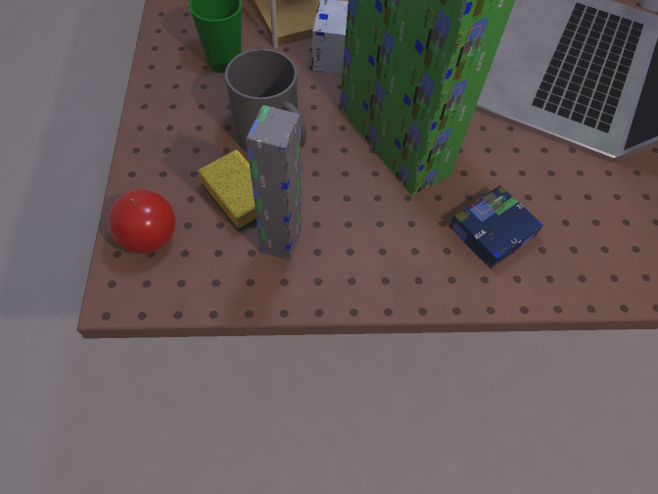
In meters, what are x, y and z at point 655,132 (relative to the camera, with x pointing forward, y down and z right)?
(0.713, -0.147, 0.421)

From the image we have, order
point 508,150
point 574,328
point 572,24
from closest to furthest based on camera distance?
point 574,328
point 508,150
point 572,24

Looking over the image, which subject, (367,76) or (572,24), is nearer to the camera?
(367,76)

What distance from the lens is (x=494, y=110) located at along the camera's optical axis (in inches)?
30.93

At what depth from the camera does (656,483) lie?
1.336 meters

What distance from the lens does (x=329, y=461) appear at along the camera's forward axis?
133.2cm

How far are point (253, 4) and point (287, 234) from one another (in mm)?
481

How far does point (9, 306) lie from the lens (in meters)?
1.499

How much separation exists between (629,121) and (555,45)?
0.565 feet

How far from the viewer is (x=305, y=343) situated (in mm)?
1479

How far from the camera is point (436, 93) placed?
0.571 m

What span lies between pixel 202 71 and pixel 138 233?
32.3cm

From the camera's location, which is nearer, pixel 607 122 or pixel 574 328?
pixel 574 328

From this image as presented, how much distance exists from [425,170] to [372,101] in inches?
4.36

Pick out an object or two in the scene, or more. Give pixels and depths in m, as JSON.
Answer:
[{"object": "cup", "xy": [218, 32], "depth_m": 0.748}, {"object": "laptop", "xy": [626, 71], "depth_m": 0.836}, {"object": "box", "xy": [276, 179], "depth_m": 0.530}]

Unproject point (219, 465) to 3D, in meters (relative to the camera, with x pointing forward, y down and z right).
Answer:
(1.318, 0.520, -0.261)

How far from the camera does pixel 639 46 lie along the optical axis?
86.7 centimetres

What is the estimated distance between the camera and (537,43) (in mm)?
861
